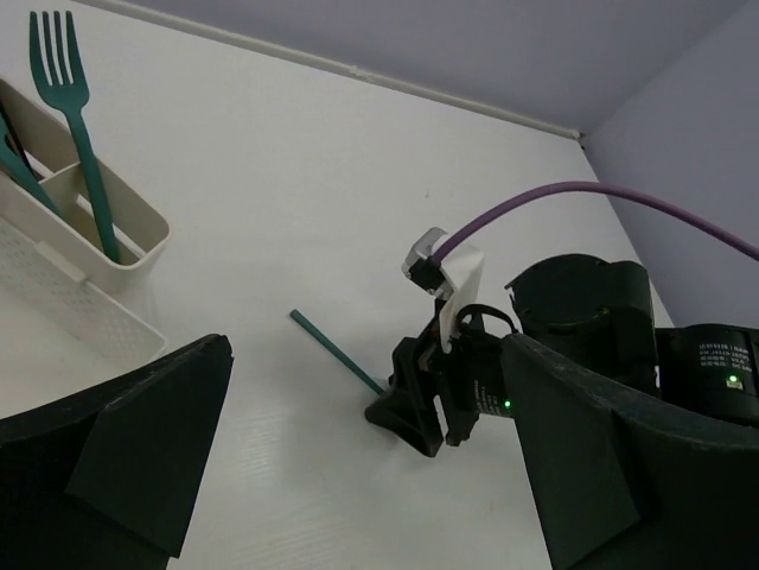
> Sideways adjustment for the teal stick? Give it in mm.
left: 72 mm
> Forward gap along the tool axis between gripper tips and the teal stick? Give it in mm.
approximately 168 mm
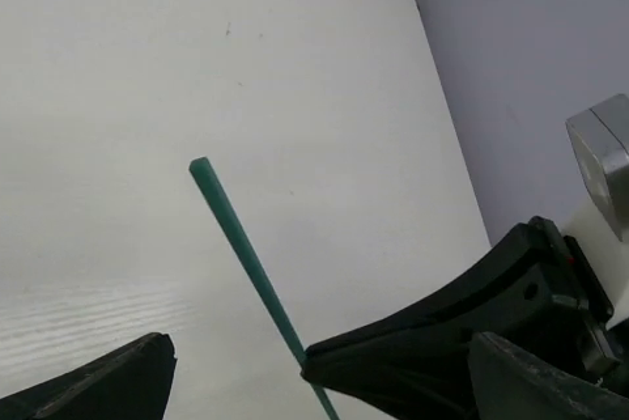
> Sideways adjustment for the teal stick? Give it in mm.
left: 16 mm
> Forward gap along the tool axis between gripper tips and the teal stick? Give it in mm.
approximately 48 mm
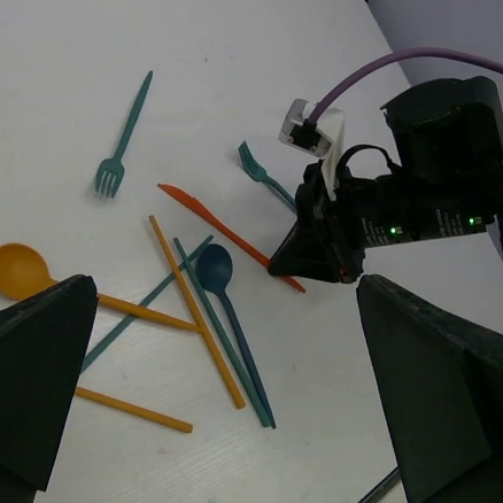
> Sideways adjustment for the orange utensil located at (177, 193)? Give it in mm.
left: 58 mm
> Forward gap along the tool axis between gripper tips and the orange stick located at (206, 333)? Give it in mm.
approximately 99 mm
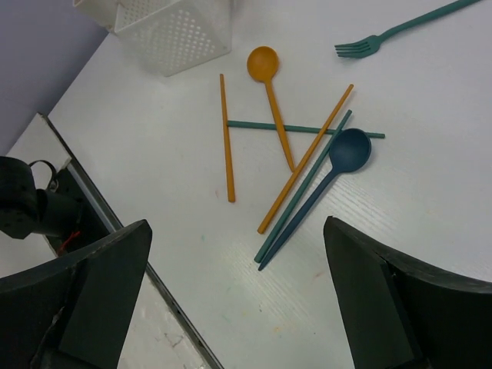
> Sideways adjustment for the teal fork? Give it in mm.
right: 136 mm
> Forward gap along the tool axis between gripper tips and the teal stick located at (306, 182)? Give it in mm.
approximately 126 mm
